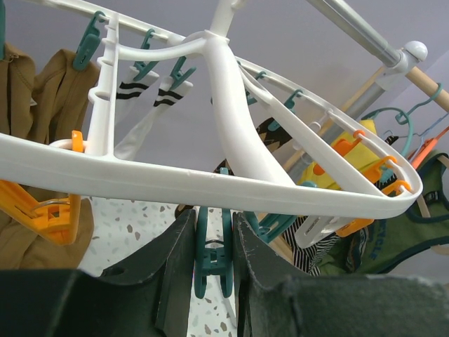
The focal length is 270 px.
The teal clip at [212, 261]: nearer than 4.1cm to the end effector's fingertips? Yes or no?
yes

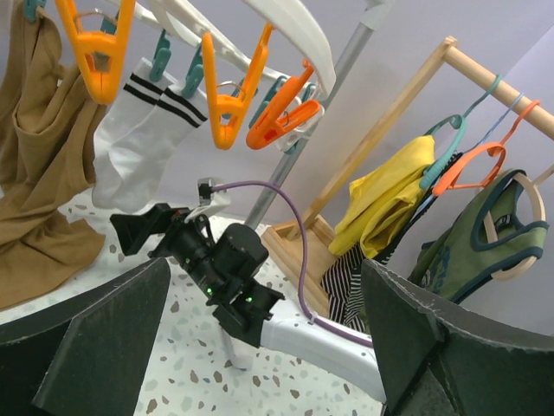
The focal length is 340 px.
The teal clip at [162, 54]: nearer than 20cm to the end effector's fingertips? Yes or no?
no

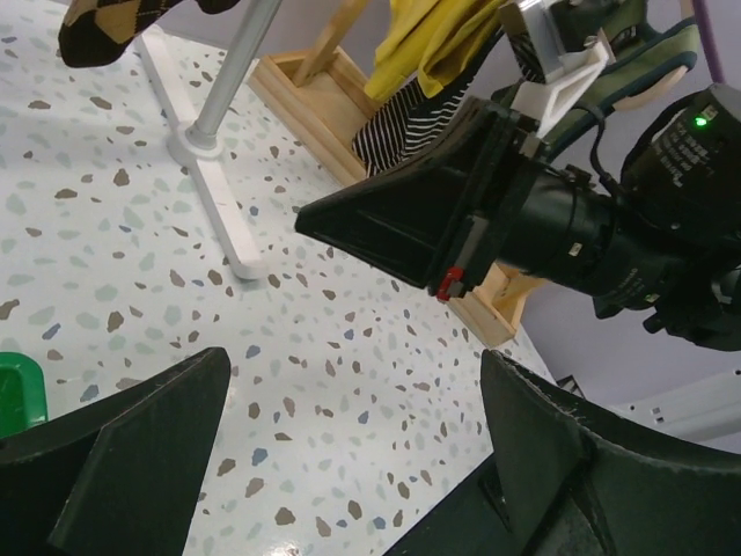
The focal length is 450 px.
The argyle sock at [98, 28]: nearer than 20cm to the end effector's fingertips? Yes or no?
no

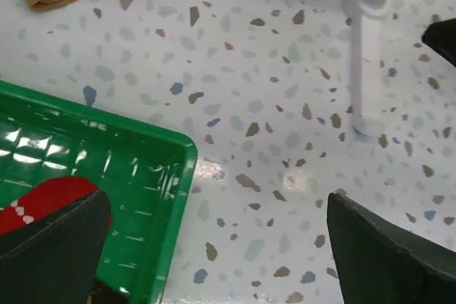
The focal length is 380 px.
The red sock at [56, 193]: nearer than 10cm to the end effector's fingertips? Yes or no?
no

